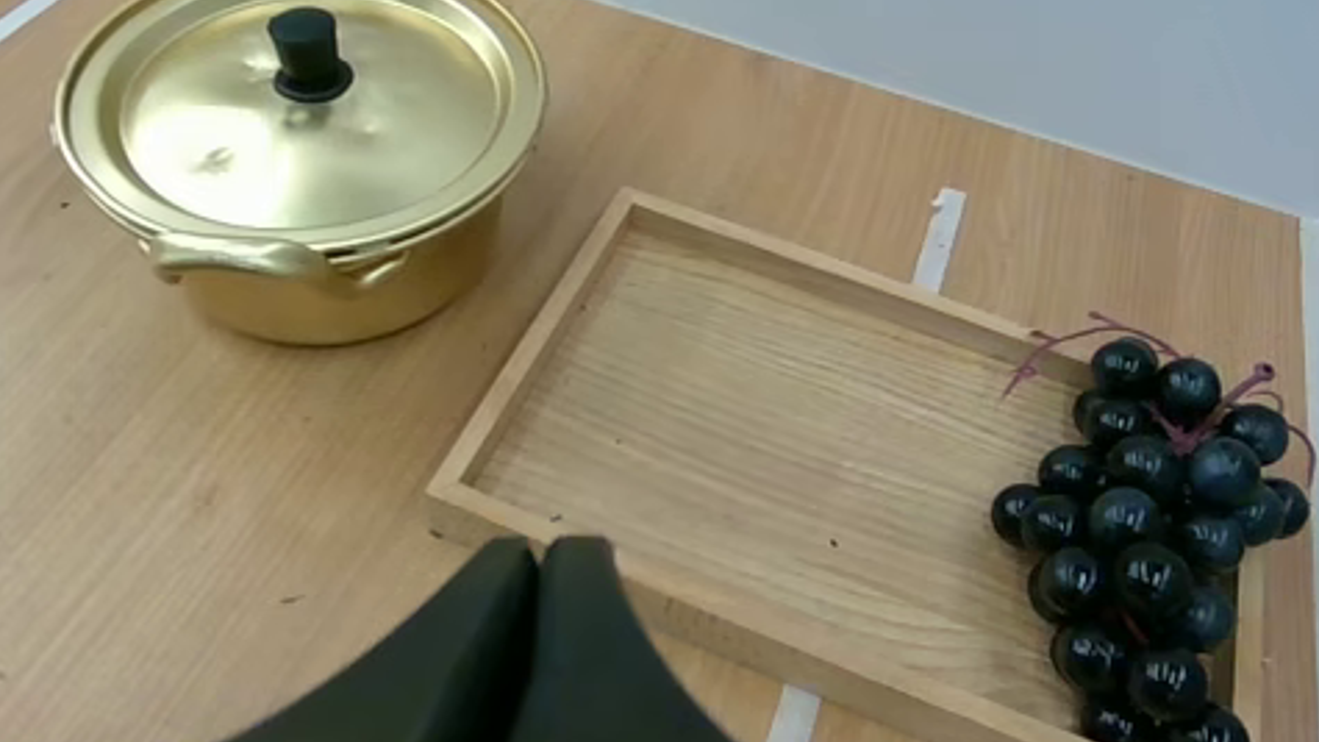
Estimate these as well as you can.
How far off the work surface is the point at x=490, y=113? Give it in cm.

It's 6.7 cm up.

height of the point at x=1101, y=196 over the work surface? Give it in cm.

It's 0.0 cm up.

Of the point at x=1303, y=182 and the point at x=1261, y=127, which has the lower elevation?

The point at x=1303, y=182 is lower.

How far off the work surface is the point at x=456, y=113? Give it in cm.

It's 7.0 cm up.

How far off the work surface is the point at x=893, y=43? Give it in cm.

It's 2.5 cm up.

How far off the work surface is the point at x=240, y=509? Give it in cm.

Its height is 0.0 cm.

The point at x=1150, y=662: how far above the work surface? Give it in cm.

Its height is 5.5 cm.

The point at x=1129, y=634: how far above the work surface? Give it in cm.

Its height is 4.5 cm.

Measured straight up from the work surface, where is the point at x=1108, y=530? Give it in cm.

Its height is 5.8 cm.

